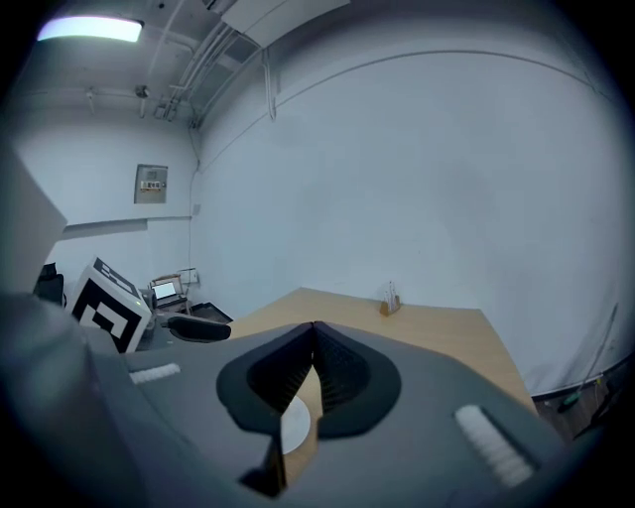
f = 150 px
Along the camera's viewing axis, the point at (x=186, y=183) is 155.1 centimeters out.
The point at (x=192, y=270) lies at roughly 175.2 centimeters from the camera.
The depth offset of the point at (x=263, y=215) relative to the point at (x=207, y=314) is -66.7 centimeters.
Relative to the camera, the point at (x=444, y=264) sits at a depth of 53.5 centimeters.
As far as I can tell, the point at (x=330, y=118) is 67.4 centimeters from the camera.
